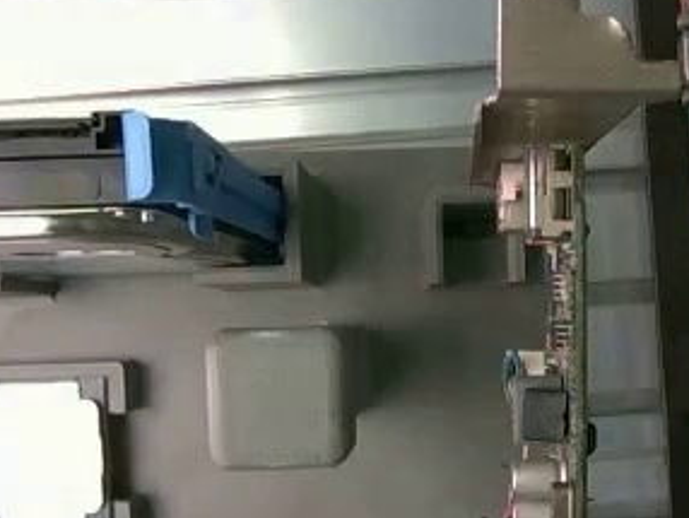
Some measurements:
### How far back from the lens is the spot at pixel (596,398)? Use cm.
32.6 cm

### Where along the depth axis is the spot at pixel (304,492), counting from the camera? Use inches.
13.2 in

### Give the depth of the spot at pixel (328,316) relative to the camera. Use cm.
33.8 cm

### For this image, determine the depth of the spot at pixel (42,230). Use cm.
19.9 cm

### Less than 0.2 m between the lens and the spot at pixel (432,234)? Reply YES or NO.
NO

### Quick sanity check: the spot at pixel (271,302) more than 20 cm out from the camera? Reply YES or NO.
YES

